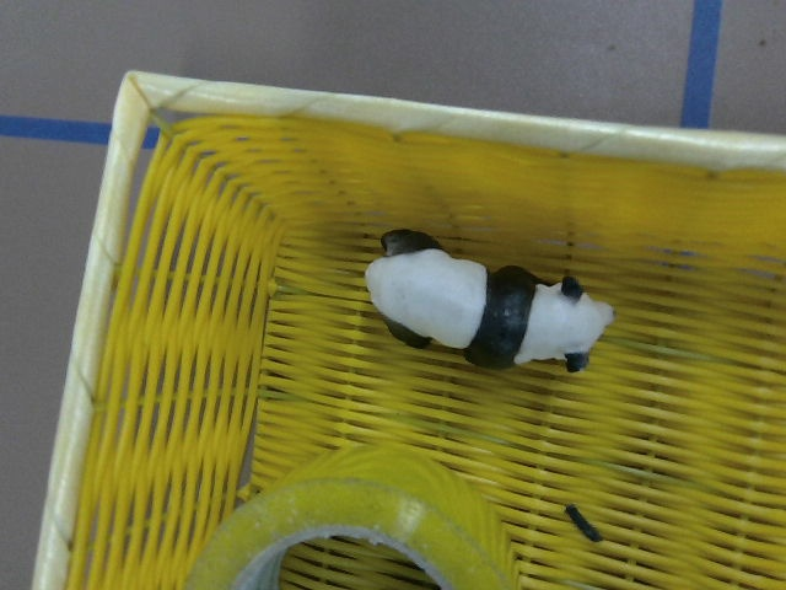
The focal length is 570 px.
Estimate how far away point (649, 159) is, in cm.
14.9
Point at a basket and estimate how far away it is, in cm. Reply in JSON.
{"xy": [236, 357], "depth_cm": 22.5}
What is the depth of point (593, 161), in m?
0.155
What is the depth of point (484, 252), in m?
0.216
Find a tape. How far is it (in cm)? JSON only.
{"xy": [394, 498], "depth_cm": 18.0}
